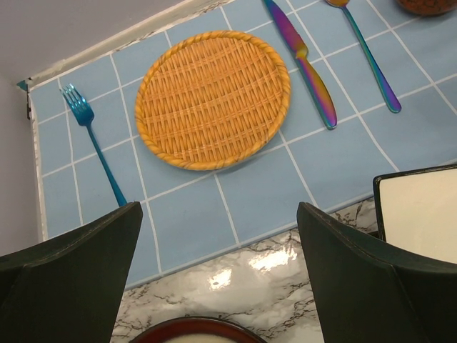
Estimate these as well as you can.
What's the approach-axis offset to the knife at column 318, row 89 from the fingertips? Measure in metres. About 0.187 metres, forward only.
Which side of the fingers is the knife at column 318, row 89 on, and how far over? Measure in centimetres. Maybe 10.3 centimetres right.
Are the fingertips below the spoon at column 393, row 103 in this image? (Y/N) Y.
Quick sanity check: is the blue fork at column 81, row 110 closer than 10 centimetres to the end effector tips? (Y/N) N
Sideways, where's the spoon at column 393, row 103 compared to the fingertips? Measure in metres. About 0.175 metres right, I think.
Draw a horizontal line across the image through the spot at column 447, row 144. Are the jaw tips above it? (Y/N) N.
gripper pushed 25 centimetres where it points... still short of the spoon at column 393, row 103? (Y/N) N
